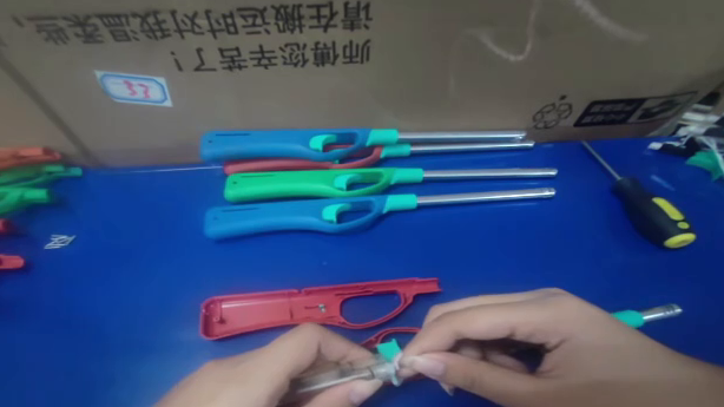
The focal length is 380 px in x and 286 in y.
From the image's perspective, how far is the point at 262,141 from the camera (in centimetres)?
31.8

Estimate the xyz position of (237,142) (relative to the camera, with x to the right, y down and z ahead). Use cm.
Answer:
(-9.6, -5.9, 31.5)

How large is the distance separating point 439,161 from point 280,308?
0.718 feet

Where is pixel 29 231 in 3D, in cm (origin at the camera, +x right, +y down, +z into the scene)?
(-25.4, 2.6, 28.0)

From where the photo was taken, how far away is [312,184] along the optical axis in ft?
1.011

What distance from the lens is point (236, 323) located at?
0.212 metres

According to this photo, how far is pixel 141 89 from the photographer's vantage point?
0.298 metres

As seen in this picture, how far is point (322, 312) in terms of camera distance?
22.3cm

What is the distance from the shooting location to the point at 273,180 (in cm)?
31.1

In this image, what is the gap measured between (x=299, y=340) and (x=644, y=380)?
0.451ft

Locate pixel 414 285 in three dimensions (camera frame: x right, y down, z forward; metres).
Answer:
(0.035, 0.069, 0.239)

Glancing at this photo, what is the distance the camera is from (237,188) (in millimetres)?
301

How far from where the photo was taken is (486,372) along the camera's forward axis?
146mm

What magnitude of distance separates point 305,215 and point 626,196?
0.243 metres

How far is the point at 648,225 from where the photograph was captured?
288 mm

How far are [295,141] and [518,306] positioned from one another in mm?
237
